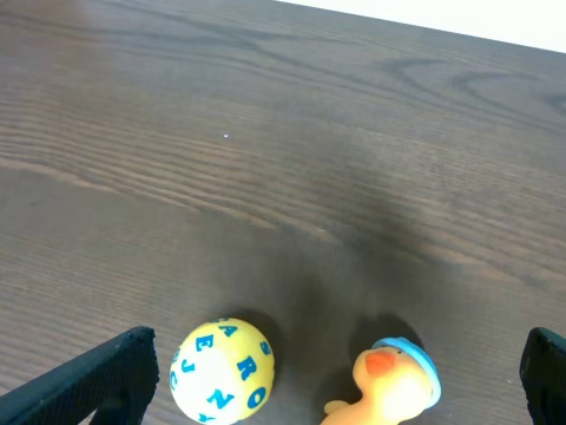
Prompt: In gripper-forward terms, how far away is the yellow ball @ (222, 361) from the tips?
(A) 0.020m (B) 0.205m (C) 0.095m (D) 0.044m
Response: (C)

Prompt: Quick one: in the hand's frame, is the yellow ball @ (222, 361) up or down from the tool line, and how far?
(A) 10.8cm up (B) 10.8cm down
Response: (B)

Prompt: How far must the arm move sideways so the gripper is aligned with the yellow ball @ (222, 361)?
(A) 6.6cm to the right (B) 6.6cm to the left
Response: (B)

